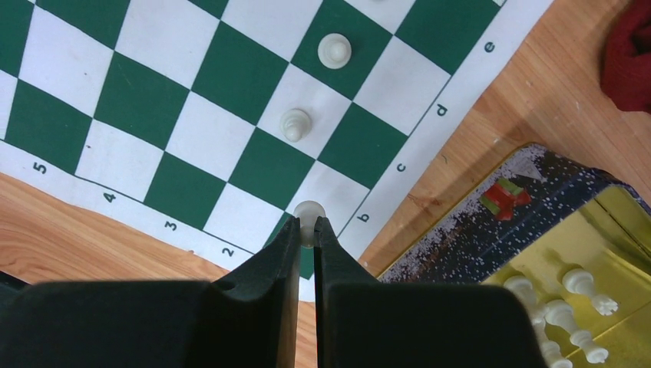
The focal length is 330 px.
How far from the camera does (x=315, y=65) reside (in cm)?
16.3

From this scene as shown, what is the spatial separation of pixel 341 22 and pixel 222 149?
0.09m

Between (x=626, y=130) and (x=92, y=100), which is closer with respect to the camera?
(x=92, y=100)

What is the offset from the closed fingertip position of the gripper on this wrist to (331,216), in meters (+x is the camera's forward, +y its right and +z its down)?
(0.050, 0.011, 0.001)

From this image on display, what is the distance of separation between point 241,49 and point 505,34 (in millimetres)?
129

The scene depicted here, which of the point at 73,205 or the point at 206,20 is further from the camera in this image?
the point at 73,205

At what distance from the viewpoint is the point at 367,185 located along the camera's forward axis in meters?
0.19

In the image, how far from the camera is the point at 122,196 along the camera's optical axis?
18.7cm

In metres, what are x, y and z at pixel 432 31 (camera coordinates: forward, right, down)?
(0.159, 0.053, -0.073)

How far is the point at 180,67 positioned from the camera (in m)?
0.16

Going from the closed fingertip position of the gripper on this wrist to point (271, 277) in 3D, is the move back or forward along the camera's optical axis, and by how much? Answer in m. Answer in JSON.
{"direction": "back", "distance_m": 0.069}

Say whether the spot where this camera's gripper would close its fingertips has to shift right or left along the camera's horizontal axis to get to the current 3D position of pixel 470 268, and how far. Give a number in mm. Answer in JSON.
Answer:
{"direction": "right", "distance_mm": 79}

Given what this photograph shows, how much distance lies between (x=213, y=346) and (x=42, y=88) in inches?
7.47

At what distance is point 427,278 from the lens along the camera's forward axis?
0.18m

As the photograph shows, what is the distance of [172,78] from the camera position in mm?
163

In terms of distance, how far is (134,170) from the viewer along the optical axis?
7.14 inches

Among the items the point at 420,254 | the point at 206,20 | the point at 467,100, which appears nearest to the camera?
the point at 206,20

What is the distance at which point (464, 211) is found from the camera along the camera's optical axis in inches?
7.50

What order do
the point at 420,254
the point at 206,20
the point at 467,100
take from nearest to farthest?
the point at 206,20 < the point at 467,100 < the point at 420,254

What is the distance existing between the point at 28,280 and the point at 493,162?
0.976ft

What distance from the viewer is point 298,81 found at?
16.6 cm

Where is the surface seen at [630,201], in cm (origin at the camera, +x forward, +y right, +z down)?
(20.0, 18.8, 1.2)

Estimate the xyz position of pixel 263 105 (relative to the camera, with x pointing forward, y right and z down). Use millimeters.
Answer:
(170, -30, -40)

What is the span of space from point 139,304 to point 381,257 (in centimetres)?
19.5

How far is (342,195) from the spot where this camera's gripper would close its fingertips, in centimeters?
4.9

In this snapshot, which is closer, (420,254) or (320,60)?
(320,60)

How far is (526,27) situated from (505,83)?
2.7 cm
